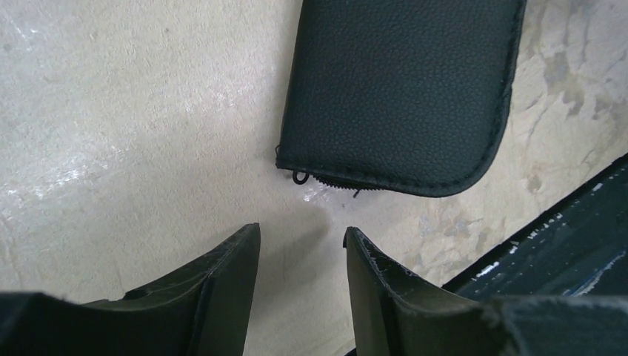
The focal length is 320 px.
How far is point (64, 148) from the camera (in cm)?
12.2
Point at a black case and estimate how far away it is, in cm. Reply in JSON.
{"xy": [395, 114], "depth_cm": 12.9}
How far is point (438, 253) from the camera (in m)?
0.193
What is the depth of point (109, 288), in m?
0.134
